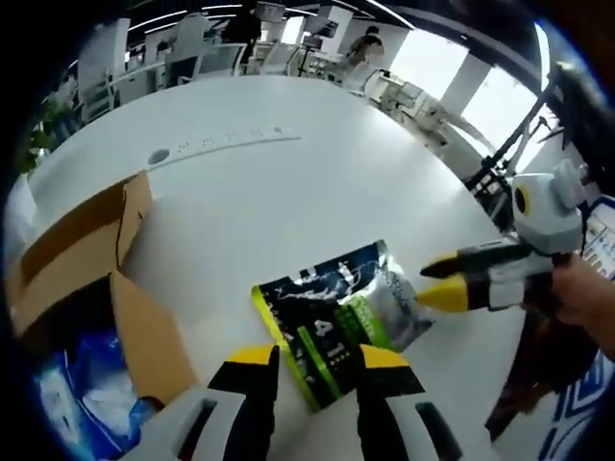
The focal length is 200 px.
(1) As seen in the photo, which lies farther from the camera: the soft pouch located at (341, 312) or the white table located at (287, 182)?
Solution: The white table
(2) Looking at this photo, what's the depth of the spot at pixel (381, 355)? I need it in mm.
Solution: 92 millimetres
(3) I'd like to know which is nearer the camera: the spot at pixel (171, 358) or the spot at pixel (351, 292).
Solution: The spot at pixel (171, 358)
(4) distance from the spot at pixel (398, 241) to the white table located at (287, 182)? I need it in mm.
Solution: 165 millimetres
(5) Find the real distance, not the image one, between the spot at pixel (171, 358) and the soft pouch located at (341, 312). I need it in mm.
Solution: 158 millimetres
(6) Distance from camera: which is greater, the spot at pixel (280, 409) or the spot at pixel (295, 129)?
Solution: The spot at pixel (295, 129)
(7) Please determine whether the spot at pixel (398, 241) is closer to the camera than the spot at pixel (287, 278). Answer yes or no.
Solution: No
